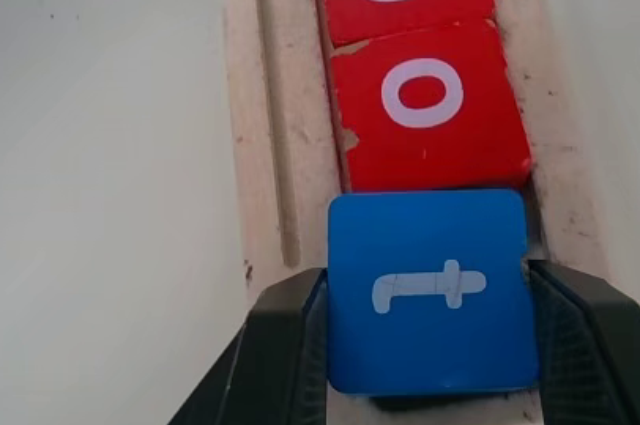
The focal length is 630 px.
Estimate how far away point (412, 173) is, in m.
0.110
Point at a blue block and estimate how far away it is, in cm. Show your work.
Position in the image: (429, 293)
Endpoints: (428, 192), (434, 393)
Size in pixels = sqrt((434 - 428)**2 + (393 - 192)**2) = 201 px
Physical size ~ 3.1 cm
Distance from the camera = focal length * physical size / size in pixels = 630 * 3.1 / 201 = 9.7 cm
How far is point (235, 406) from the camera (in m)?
0.065
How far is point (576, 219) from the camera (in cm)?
11.0
